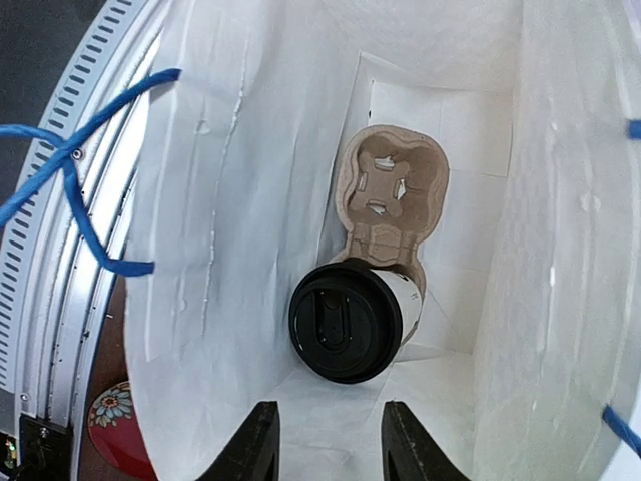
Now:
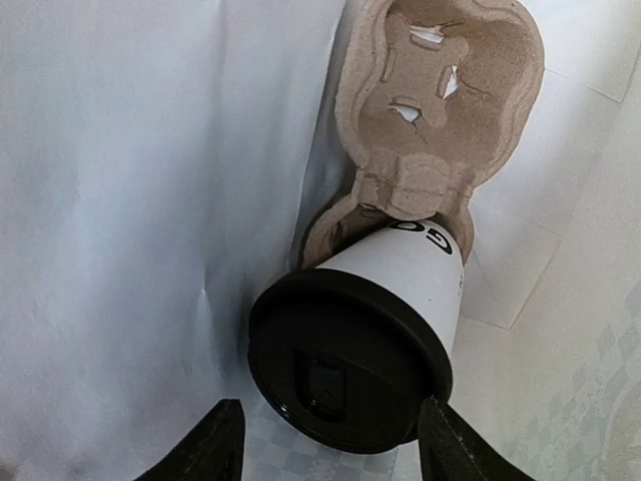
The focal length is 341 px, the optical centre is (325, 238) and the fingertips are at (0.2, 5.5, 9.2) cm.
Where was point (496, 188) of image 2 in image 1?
[437, 250]
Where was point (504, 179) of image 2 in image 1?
[442, 244]
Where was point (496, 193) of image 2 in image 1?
[438, 253]
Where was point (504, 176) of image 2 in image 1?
[441, 242]
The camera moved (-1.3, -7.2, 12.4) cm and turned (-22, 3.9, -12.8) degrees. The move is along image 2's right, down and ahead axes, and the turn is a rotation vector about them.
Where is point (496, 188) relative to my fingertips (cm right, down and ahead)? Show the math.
In image 1: (437, 250)
Lens distortion: too large to triangulate
Depth ≈ 27.8 cm
Right of the camera ≈ 15.4 cm
Down from the camera ≈ -4.5 cm
From the fingertips = (right, down, depth) - fingertips = (15.4, -4.5, 27.8) - (0.2, 5.5, 9.2) = (15.2, -10.0, 18.6) cm
Between the fingers? no
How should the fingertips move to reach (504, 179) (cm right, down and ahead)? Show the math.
In image 1: (442, 244)
Lens distortion: too large to triangulate
Depth ≈ 27.2 cm
Right of the camera ≈ 16.0 cm
Down from the camera ≈ -5.2 cm
From the fingertips = (right, down, depth) - fingertips = (16.0, -5.2, 27.2) - (0.2, 5.5, 9.2) = (15.8, -10.7, 18.0) cm
Between the fingers? no
